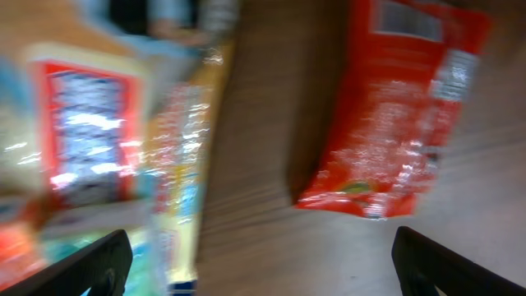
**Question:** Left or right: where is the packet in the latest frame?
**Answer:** Right

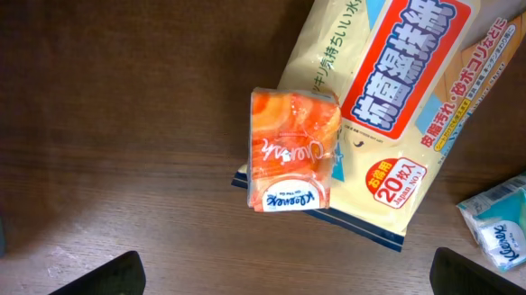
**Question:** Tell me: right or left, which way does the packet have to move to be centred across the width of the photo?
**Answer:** Left

